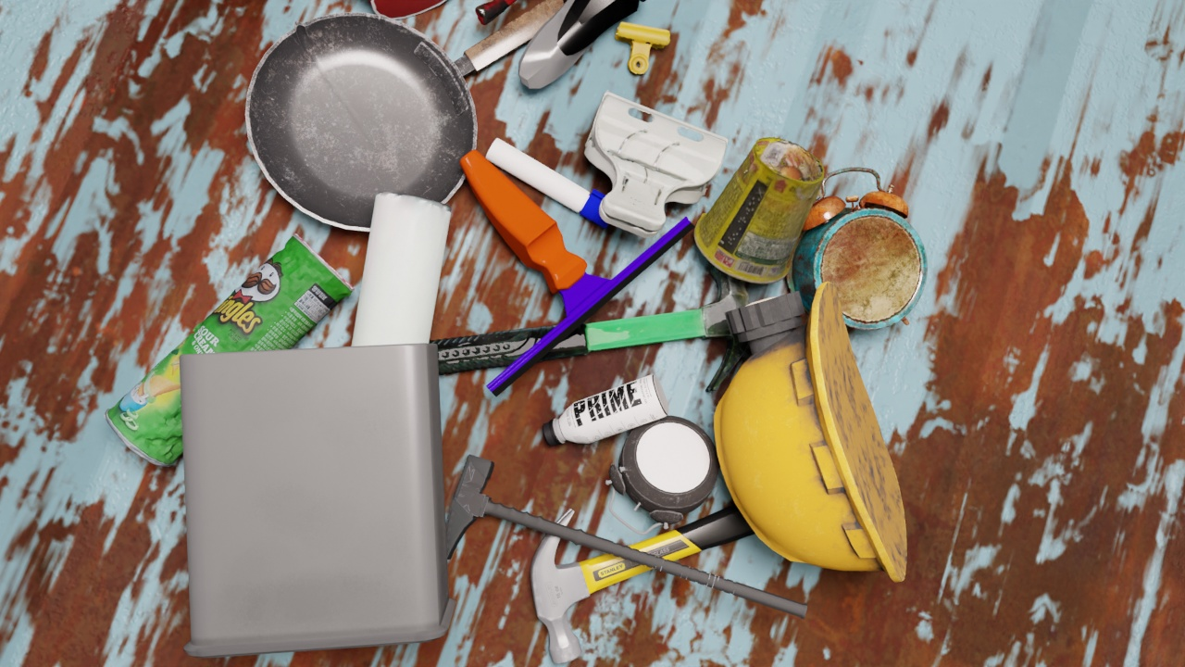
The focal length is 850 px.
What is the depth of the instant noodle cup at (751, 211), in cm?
78.2
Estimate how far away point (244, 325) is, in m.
0.702
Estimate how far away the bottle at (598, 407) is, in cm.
78.2
